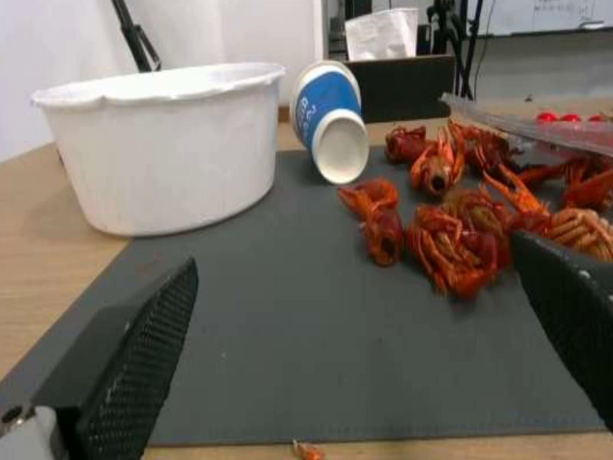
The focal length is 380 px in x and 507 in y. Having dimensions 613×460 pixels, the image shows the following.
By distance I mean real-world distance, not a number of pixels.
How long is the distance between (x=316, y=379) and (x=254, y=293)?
7.8cm

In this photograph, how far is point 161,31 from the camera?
718 millimetres

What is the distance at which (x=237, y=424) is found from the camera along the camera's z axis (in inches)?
6.54

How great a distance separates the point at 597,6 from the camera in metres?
2.258

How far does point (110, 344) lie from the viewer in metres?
0.081

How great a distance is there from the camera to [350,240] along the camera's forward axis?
0.960 ft

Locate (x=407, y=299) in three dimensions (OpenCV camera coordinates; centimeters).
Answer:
(6.2, 3.2, 22.6)

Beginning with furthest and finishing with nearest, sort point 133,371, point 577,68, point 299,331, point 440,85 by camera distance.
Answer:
point 577,68 → point 440,85 → point 299,331 → point 133,371

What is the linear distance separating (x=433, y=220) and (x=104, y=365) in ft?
0.673

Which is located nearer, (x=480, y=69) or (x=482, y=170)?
(x=482, y=170)

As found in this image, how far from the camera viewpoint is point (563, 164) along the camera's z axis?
32.2 centimetres

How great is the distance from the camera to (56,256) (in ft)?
1.043

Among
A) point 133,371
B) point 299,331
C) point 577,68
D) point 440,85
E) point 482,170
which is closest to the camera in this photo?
point 133,371

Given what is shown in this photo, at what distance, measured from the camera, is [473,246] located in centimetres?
22.8

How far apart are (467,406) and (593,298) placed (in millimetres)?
91

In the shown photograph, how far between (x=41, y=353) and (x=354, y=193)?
233 millimetres

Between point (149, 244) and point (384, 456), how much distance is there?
242 millimetres

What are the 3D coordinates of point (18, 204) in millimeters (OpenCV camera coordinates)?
(-322, -22, 426)

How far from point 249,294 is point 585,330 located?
0.192 metres

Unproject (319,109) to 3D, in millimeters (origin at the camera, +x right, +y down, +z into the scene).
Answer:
(14, -96, 396)

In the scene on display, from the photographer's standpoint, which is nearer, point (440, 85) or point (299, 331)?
point (299, 331)

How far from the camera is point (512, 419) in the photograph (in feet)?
0.501

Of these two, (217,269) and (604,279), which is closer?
(604,279)
